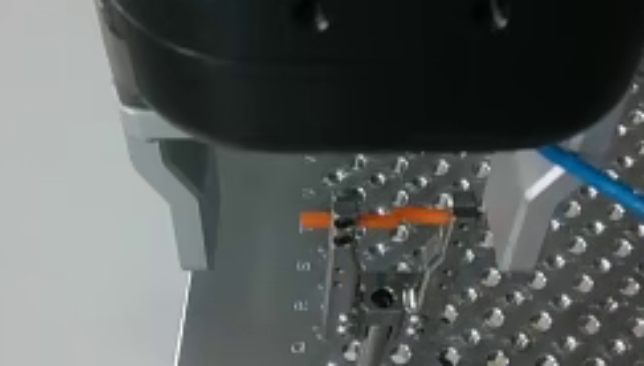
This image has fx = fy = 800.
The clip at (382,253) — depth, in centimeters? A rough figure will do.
Approx. 37 centimeters.
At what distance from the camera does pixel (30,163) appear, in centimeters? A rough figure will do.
Approx. 40 centimeters.
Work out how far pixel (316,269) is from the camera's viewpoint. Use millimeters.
Approx. 358 millimeters.
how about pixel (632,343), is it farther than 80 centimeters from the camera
No.
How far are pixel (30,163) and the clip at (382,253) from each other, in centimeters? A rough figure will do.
Approx. 18 centimeters.
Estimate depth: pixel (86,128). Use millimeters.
Approx. 410 millimeters.
